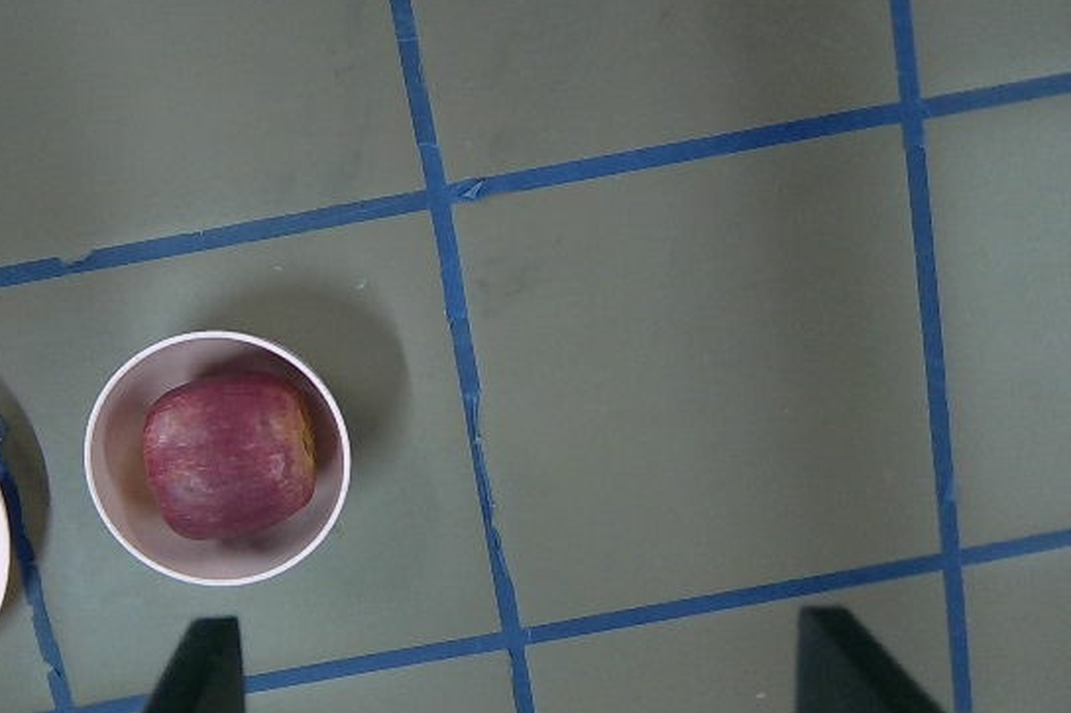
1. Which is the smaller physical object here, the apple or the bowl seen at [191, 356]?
the apple
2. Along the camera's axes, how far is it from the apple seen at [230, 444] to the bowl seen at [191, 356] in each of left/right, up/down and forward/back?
28 millimeters to the left, 36 millimeters up, 38 millimeters forward
